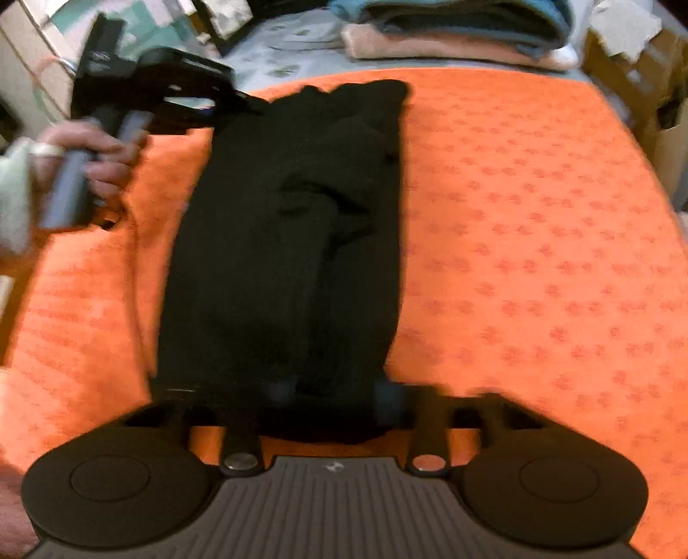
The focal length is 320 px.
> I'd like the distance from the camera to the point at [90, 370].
approximately 23.0 cm
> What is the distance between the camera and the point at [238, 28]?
approximately 53.7 cm
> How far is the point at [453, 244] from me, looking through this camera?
approximately 20.1 cm
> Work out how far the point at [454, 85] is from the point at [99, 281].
approximately 44.7 cm
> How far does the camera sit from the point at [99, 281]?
approximately 27.9 cm
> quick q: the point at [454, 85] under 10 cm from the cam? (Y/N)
N
